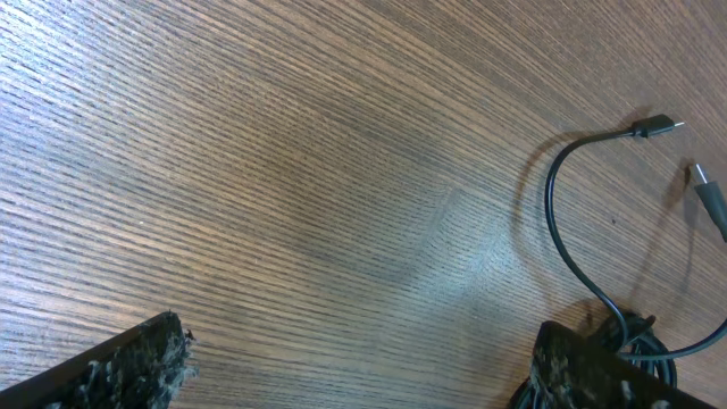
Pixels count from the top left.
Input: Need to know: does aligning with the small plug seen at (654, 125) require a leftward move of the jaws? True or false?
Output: false
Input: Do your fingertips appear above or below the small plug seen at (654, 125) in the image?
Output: below
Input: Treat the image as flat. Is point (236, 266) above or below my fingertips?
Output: above
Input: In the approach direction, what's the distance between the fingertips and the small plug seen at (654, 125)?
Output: 128 mm
